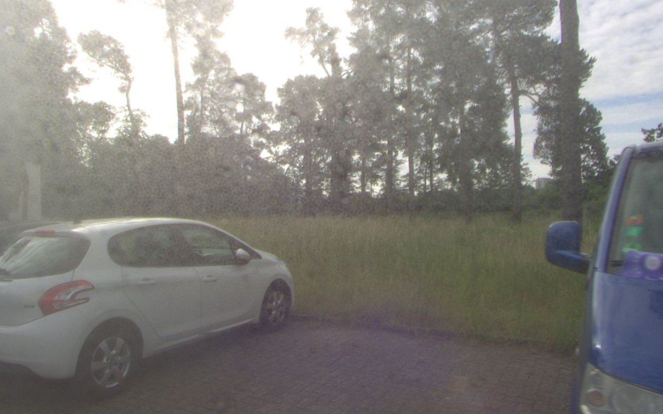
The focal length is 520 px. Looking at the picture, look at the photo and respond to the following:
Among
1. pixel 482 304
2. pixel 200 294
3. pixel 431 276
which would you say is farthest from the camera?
pixel 431 276

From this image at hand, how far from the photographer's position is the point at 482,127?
174 ft

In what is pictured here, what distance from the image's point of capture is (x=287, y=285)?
6.81 meters

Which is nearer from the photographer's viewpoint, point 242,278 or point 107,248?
point 107,248

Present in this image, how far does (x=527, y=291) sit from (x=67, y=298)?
6.15 meters

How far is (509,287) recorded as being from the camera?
318 inches

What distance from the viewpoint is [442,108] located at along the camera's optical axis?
4813cm

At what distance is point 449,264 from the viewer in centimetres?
889

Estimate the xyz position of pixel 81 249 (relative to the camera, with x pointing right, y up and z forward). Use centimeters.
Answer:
(-219, -36, 446)

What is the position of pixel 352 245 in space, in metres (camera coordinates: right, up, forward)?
(0.44, -0.81, 11.56)

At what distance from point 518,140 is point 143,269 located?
43326 mm

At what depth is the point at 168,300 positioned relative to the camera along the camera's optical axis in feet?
16.2

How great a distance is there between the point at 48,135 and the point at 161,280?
35517 millimetres

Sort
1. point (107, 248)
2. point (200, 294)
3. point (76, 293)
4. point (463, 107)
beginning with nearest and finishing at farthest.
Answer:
point (76, 293)
point (107, 248)
point (200, 294)
point (463, 107)

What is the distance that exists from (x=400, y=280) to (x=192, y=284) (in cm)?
447

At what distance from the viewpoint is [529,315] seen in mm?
6690

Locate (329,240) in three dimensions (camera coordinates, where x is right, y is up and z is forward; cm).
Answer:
(-5, -74, 1196)

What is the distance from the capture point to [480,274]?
8581mm

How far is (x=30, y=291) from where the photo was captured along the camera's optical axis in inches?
163

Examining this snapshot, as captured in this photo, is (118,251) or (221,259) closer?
(118,251)

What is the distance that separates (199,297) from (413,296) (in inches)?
125

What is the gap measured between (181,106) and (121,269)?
28.8 meters
